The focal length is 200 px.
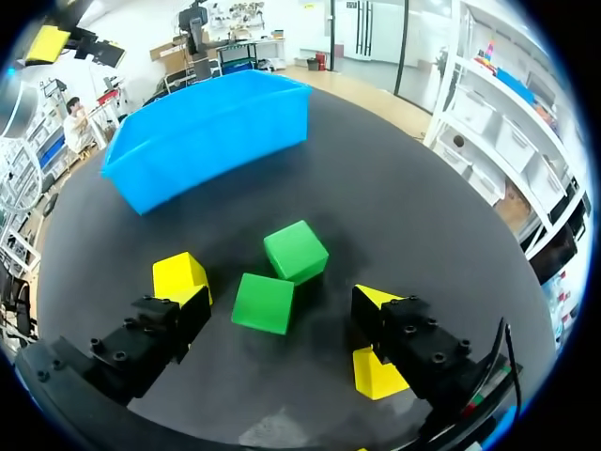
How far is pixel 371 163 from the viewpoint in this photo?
0.639ft

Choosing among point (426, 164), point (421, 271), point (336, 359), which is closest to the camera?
point (336, 359)

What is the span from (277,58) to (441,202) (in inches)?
163.60

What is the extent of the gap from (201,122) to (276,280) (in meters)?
0.142

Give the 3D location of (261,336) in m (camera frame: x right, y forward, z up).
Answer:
(-0.017, 0.108, -0.073)

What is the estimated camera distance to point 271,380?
0.090 metres

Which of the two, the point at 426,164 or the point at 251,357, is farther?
the point at 426,164

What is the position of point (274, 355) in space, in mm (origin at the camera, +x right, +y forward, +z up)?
(-8, 100, -83)

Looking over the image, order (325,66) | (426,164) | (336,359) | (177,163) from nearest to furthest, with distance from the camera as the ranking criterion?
1. (336,359)
2. (177,163)
3. (426,164)
4. (325,66)

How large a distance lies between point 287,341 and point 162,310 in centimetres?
7.8

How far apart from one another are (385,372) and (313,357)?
4.6 cm

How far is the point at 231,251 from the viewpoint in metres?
0.145

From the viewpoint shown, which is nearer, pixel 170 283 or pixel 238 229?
pixel 170 283

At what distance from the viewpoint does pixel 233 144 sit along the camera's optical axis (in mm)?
181

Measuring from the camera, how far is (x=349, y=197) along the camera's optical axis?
0.169 meters

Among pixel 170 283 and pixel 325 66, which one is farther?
pixel 325 66

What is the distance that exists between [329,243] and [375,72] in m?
3.541

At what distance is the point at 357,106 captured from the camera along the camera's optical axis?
291 mm

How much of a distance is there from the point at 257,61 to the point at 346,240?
3.875 m

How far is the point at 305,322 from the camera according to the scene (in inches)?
4.42

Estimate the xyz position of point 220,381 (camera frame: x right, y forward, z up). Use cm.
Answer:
(-4.3, 8.8, -10.3)

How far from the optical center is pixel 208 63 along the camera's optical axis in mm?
1522

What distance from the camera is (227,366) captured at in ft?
0.312
